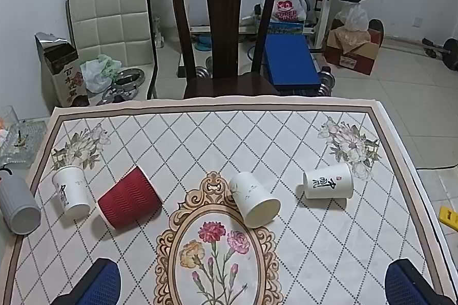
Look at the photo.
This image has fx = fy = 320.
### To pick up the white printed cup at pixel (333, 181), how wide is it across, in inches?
The white printed cup at pixel (333, 181): about 2.4 in.

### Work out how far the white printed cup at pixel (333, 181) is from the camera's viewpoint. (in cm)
It's about 58.3 cm away.

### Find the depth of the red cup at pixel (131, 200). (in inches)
20.7 in from the camera.

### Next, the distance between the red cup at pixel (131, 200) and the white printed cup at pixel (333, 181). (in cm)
Looks like 37.1 cm.

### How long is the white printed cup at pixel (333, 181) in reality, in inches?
Roughly 3.8 in at its longest.

